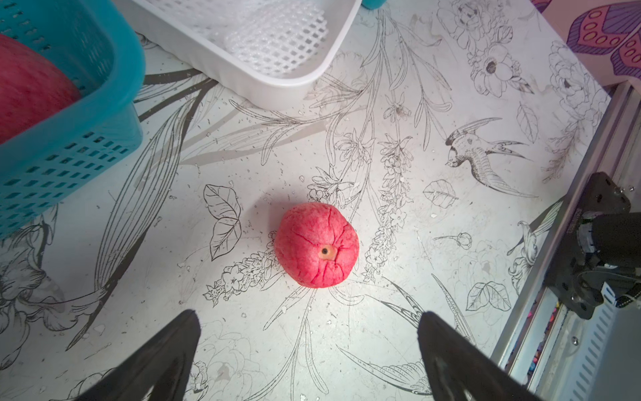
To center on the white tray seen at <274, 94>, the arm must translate left.
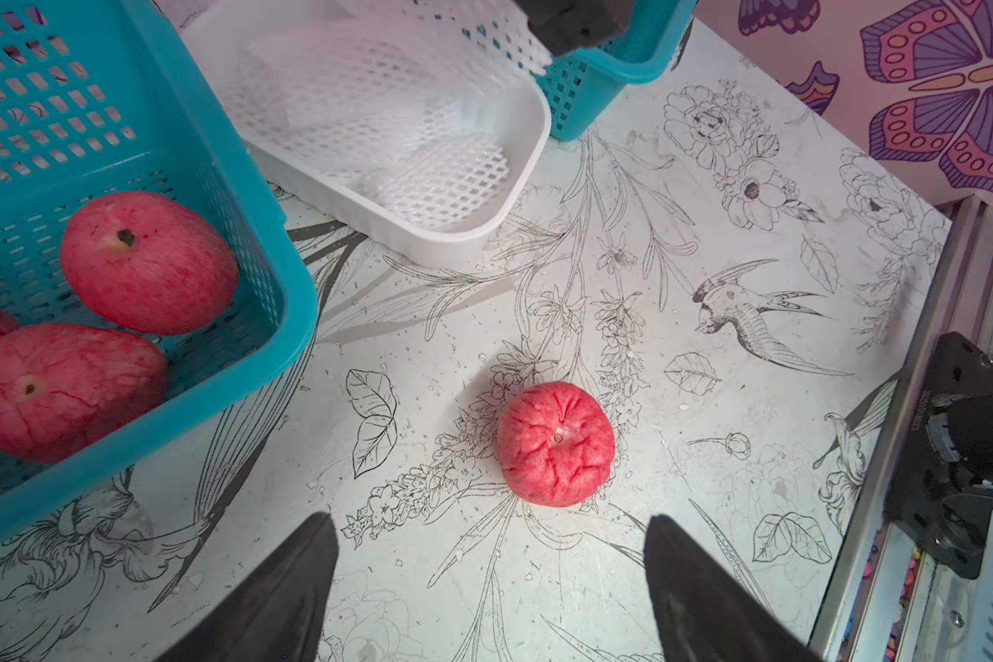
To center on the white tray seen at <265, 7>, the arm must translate left.
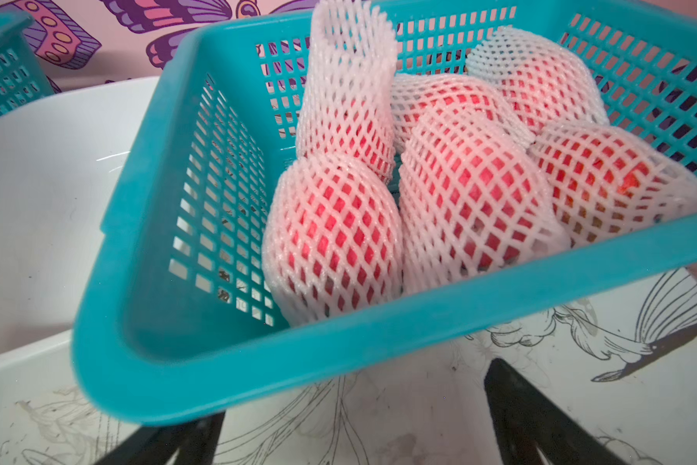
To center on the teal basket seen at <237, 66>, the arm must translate left.
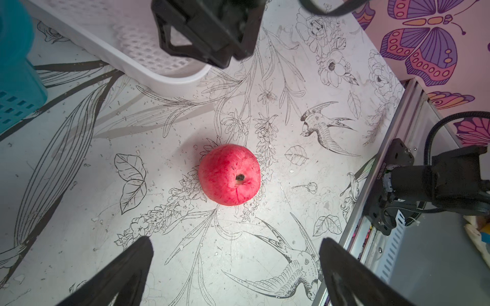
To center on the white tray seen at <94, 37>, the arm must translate left.
